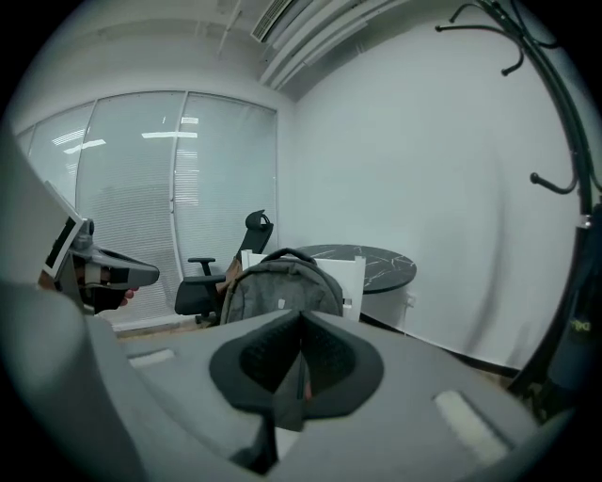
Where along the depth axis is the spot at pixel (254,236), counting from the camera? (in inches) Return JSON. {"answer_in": 46.2}
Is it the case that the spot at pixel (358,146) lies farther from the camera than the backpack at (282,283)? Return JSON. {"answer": true}
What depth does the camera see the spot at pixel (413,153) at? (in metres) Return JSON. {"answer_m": 0.733}
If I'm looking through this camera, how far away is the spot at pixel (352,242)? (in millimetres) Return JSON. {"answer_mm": 1233}
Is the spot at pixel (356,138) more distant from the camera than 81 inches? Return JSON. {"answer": false}
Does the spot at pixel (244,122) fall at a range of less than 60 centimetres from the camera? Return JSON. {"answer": false}
